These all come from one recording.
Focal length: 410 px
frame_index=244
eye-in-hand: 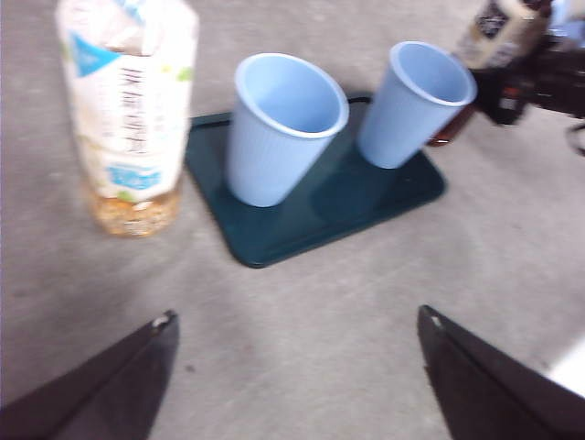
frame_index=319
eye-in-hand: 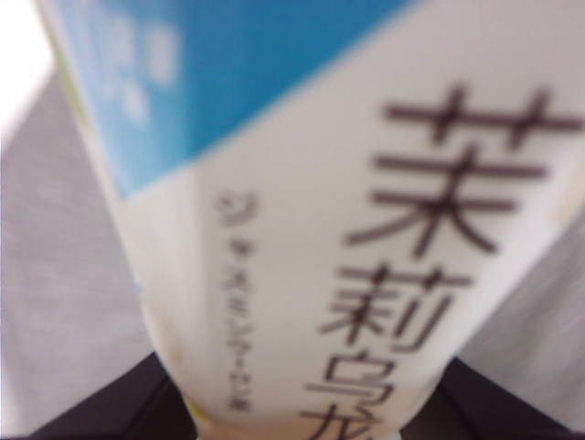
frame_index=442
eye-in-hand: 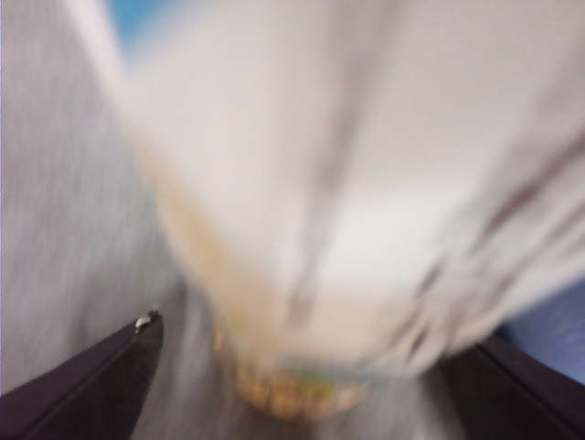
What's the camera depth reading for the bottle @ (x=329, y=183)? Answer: Roughly 47 millimetres.
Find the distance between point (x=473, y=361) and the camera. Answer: Roughly 97 millimetres.
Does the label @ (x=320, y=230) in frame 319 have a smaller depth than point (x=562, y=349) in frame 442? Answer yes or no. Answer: Yes.
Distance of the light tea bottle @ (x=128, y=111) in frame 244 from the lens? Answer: Roughly 213 millimetres.
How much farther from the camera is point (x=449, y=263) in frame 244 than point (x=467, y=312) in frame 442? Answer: 349 millimetres.
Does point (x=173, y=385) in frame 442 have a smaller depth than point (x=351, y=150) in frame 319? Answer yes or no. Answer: No.
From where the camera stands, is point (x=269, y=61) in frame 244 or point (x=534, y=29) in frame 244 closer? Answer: Point (x=269, y=61) in frame 244.
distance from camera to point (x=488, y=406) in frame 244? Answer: Roughly 85 millimetres.
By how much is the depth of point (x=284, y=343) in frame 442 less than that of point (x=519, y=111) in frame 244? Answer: 337 millimetres.
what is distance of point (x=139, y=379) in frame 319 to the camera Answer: Roughly 84 millimetres.
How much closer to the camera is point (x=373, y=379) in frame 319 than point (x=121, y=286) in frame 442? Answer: 97 millimetres.
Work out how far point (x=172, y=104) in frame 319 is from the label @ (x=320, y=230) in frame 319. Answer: Roughly 22 millimetres.
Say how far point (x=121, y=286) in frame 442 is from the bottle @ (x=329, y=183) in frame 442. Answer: Roughly 141 millimetres.
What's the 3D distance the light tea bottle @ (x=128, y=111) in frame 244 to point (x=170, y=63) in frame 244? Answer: Roughly 35 millimetres.
